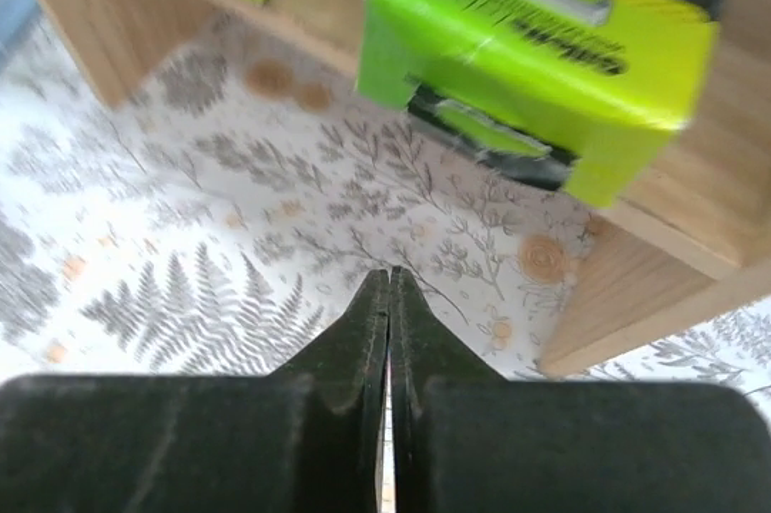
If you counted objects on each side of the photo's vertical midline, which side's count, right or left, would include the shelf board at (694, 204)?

Right.

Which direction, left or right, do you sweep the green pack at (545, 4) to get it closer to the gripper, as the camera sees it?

Left.

